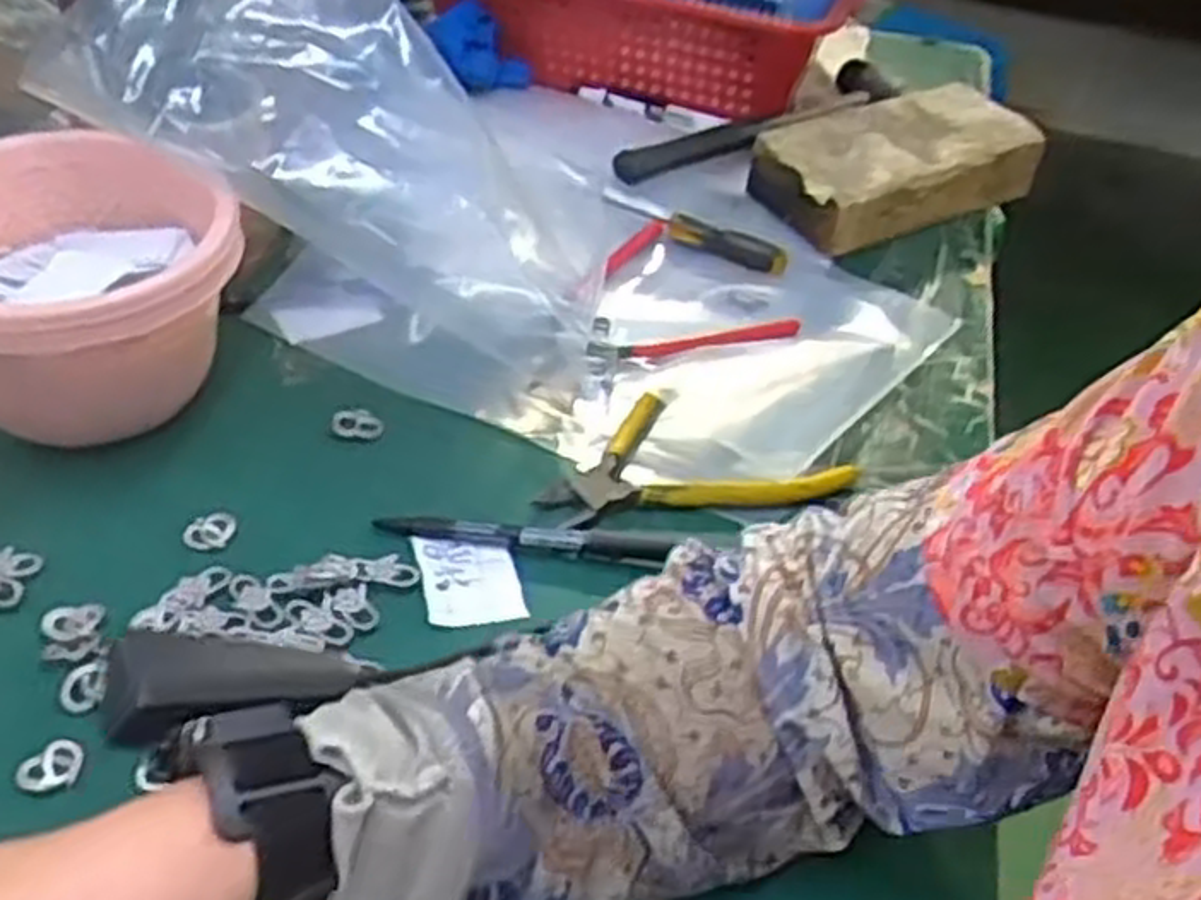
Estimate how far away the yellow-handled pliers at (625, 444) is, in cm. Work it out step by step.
Opposite edges: (533, 503), (857, 468)
Physical size across the view ≈ 15.7 cm
Size in the image = sqrt((857 - 533)^2 + (503 - 468)^2) = 326 px
Focal length ≈ 1220 px
Depth = focal length * physical size / size in the image = 1220 * 15.7 / 326 = 58.8 cm
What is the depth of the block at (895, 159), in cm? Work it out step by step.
Opposite edges: (763, 205), (1040, 128)
Physical size across the view ≈ 19.0 cm
Size in the image = sqrt((1040 - 763)^2 + (205 - 128)^2) = 288 px
Depth = focal length * physical size / size in the image = 1220 * 19.0 / 288 = 80.5 cm
